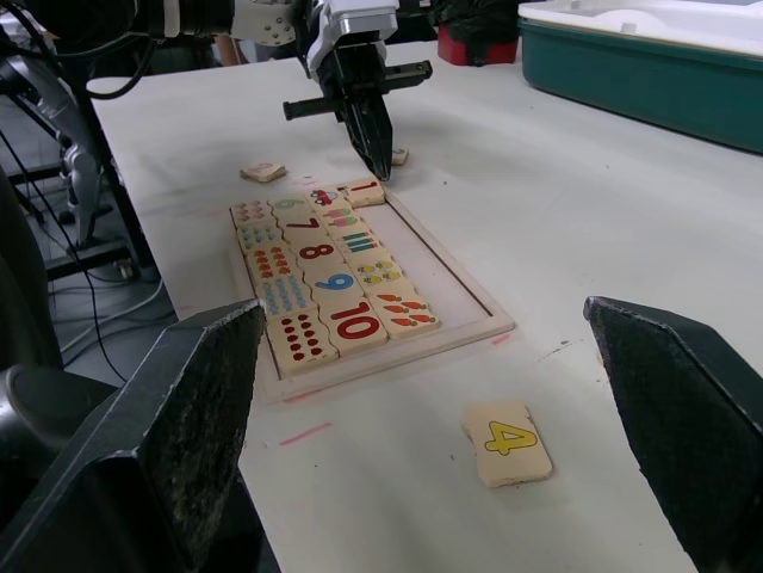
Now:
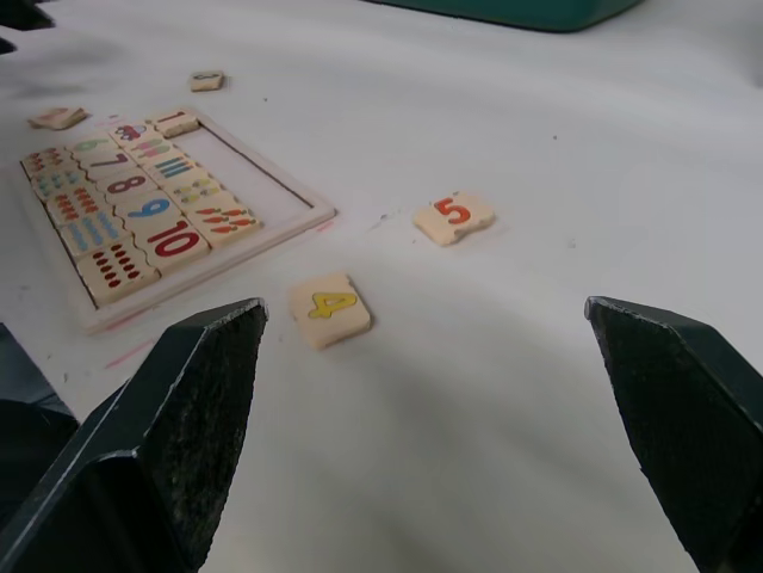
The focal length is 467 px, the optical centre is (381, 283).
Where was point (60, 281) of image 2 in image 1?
hidden
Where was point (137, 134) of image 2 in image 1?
[329, 200]
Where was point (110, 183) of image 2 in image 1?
[302, 247]
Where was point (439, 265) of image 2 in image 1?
hidden
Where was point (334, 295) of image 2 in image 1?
[512, 429]
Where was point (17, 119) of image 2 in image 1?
[231, 168]
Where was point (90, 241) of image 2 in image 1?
[280, 305]
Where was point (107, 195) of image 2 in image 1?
[299, 259]
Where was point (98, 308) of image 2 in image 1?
[281, 378]
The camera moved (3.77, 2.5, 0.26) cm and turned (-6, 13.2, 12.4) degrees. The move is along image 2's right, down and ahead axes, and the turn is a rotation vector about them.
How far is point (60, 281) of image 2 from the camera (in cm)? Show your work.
Match in image 1: hidden, so can't triangulate
Estimated depth ≈ 21.9 cm
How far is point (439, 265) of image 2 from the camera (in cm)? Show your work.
Match in image 1: hidden, so can't triangulate
Estimated depth ≈ 21.5 cm
